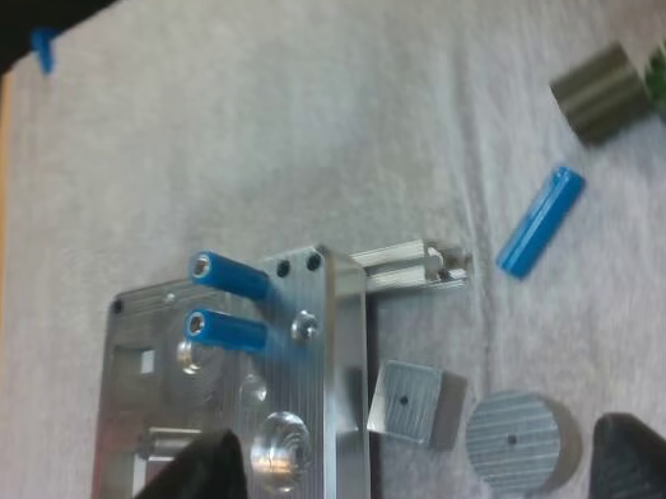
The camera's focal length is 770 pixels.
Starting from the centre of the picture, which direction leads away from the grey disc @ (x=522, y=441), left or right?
Left
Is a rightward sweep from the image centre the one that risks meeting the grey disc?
Yes
